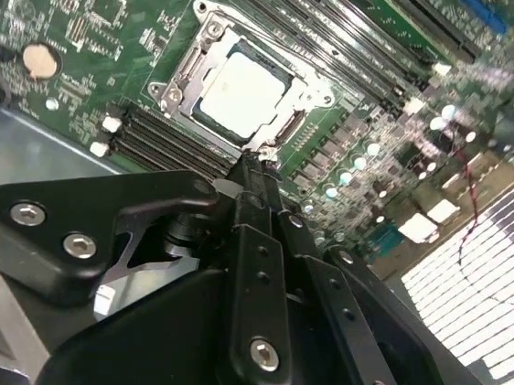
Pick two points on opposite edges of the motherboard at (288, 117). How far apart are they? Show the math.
True size ≈ 30.7 cm
Edges: (32, 117), (497, 117)
Size in pixels = 497 - 32 = 465 px
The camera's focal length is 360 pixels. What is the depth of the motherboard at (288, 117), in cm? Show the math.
Depth = focal length * true size / size in pixels = 360 * 30.7 / 465 = 23.8 cm
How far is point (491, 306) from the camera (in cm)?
19.6
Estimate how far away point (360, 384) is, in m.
0.064
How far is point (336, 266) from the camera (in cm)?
11.1
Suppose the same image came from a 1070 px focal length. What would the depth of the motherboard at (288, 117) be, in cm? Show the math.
Depth = focal length * true size / size in pixels = 1070 * 30.7 / 465 = 70.6 cm
